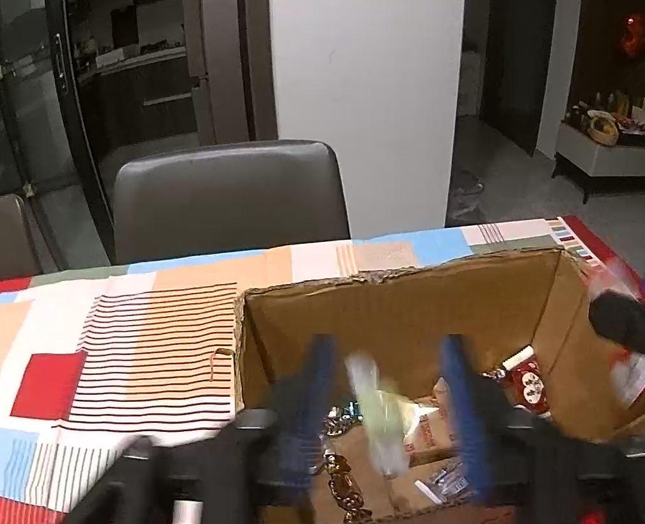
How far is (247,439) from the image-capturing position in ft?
0.257

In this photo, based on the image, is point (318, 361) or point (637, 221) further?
point (637, 221)

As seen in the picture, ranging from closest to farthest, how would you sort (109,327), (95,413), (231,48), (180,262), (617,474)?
(617,474) < (95,413) < (109,327) < (180,262) < (231,48)

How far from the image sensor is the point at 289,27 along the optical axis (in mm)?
1001

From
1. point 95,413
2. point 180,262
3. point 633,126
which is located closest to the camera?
point 95,413

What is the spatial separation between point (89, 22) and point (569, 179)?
164.41 inches

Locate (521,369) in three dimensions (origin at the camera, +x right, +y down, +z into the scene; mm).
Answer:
(164, 93, 291)

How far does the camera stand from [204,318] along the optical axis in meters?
0.436

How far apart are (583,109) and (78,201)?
106.49 inches

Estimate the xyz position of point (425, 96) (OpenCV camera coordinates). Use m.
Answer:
(0.319, -0.537, 1.161)

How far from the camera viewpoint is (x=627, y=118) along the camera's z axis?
1.743 meters

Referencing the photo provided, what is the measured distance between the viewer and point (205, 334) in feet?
1.364

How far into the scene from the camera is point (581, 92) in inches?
73.09

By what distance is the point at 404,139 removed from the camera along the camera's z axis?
1250 mm

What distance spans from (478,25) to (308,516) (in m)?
3.515

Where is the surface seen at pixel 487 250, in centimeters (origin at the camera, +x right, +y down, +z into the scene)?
(21.8, -1.5, 49.2)

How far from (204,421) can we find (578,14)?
99.45 inches

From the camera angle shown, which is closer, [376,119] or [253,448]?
[253,448]

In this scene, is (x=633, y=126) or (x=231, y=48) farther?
(x=633, y=126)

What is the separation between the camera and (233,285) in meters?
0.478

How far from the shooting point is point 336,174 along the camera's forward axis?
22.26 inches

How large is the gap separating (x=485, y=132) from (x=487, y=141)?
216mm

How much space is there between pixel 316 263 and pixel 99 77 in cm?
321.3
